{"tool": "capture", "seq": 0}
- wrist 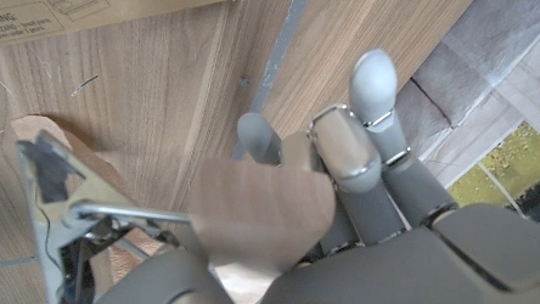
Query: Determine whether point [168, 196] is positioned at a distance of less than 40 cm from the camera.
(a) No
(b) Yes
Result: (a) No
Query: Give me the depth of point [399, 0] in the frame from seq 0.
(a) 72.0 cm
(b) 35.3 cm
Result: (b) 35.3 cm
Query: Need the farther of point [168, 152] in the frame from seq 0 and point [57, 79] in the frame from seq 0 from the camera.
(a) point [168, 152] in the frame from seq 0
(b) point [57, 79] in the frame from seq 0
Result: (a) point [168, 152] in the frame from seq 0
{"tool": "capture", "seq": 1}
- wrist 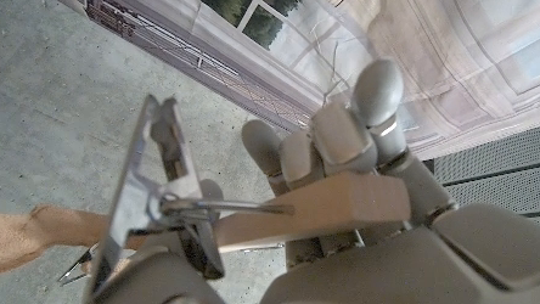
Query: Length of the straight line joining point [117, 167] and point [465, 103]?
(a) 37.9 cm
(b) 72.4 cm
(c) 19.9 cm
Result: (b) 72.4 cm
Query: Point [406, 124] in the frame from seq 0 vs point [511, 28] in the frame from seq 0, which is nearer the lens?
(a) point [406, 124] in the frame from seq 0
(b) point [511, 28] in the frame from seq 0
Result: (b) point [511, 28] in the frame from seq 0
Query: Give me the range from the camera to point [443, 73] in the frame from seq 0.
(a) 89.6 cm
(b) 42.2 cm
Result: (b) 42.2 cm
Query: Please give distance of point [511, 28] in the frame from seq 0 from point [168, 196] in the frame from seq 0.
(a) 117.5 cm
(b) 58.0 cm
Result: (b) 58.0 cm
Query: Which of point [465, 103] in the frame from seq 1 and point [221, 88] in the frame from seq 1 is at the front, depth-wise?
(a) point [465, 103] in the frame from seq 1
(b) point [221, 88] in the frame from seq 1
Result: (a) point [465, 103] in the frame from seq 1
